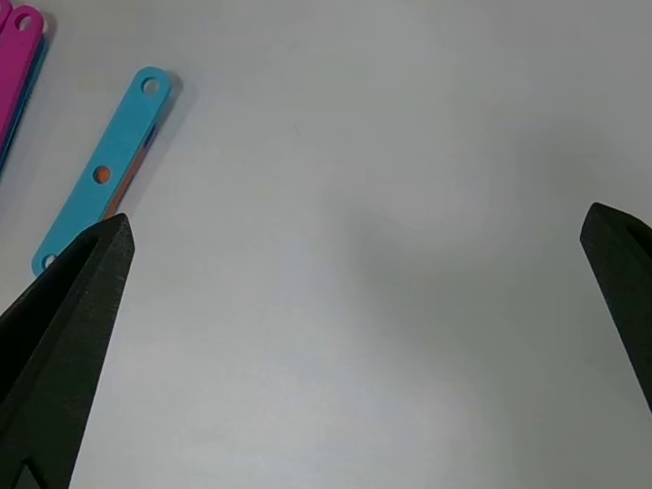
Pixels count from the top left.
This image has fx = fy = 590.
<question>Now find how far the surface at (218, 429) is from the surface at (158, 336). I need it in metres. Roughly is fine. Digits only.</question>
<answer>0.05</answer>
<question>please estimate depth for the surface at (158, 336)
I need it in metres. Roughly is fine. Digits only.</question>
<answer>0.28</answer>
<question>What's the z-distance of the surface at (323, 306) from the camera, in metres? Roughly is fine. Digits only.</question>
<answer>0.27</answer>
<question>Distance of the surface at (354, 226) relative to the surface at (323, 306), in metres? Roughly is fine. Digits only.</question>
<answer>0.04</answer>
